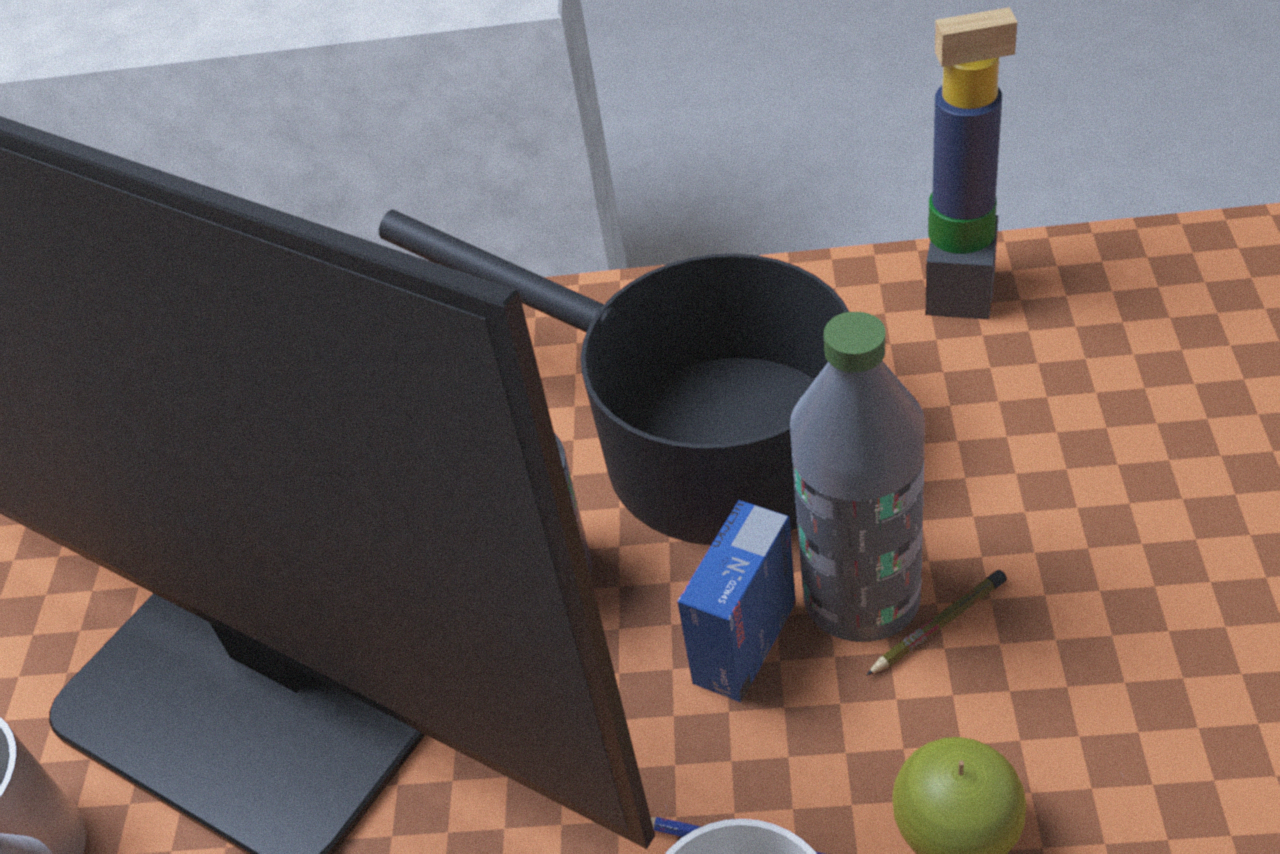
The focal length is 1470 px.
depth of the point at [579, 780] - 69 cm
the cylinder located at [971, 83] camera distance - 90 cm
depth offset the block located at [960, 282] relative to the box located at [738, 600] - 22 cm
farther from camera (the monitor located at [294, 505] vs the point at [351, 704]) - the point at [351, 704]
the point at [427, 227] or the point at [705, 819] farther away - the point at [427, 227]
